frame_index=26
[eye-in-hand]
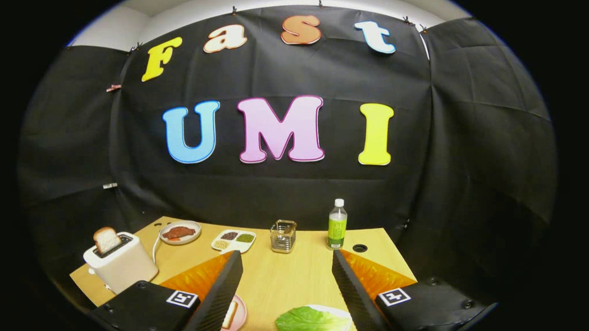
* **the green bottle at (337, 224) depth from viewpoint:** 56.2 cm.
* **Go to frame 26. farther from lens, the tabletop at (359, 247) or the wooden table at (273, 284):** The tabletop.
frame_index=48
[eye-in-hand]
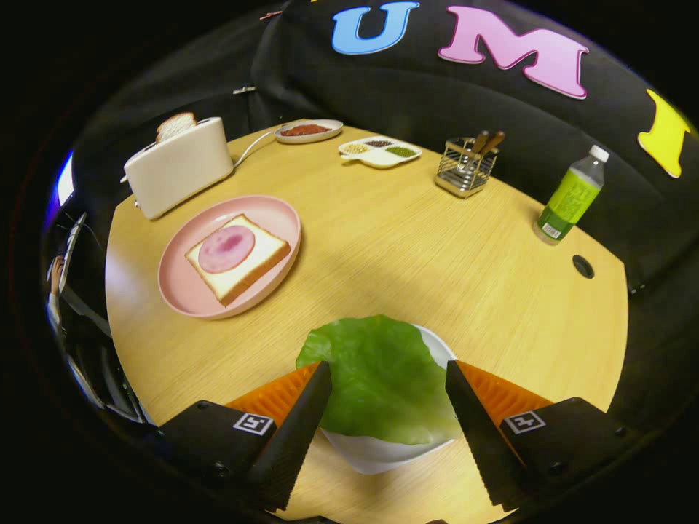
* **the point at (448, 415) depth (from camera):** 13.6 cm.
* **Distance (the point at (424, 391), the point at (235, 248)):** 25.1 cm.
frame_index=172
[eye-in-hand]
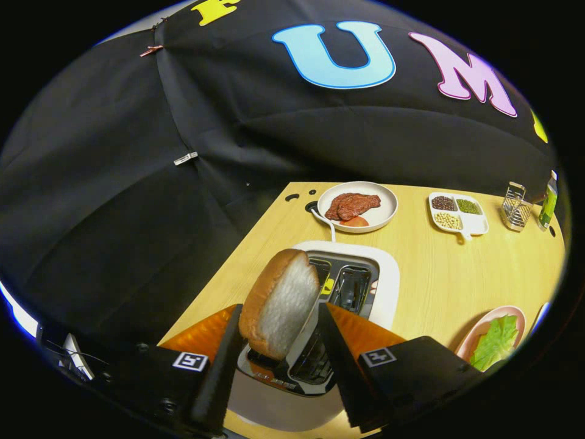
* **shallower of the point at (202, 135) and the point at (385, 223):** The point at (385, 223).
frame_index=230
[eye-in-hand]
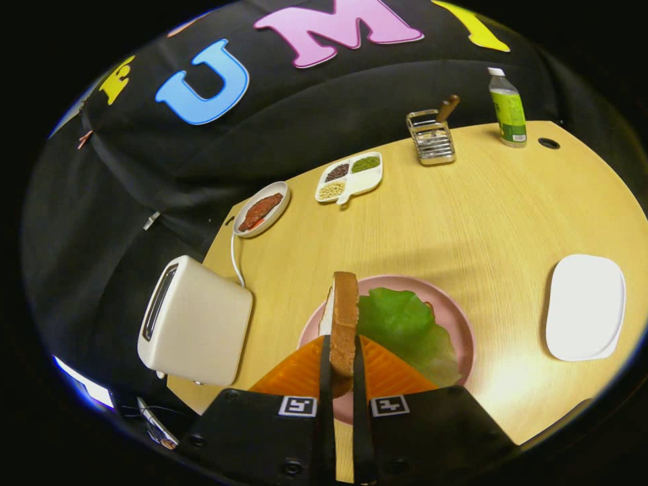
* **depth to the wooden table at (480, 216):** 24.9 cm.
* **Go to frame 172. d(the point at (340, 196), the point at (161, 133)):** 71.6 cm.
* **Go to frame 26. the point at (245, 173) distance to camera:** 79.7 cm.
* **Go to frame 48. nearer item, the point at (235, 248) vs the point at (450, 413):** The point at (450, 413).
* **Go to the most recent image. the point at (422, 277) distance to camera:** 24.7 cm.
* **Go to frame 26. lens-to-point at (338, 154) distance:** 76.8 cm.
